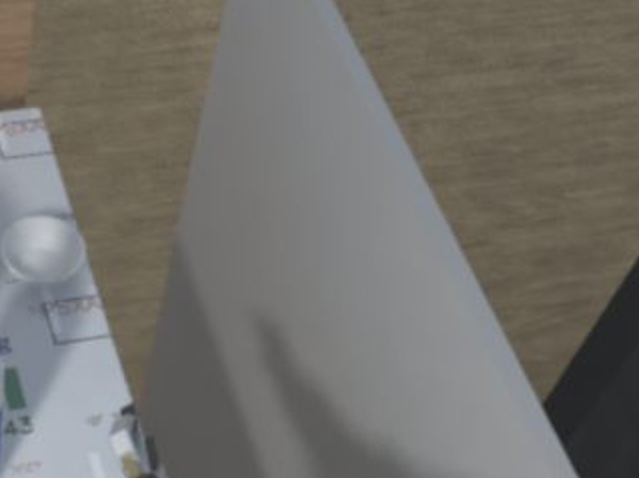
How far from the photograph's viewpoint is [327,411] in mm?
1530

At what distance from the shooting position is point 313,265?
151.4 cm

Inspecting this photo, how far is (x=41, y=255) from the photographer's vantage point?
1.518 m

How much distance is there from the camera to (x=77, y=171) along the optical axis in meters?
2.682

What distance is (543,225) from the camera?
9.360 ft

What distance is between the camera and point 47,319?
4.820ft

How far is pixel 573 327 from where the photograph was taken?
2.696m
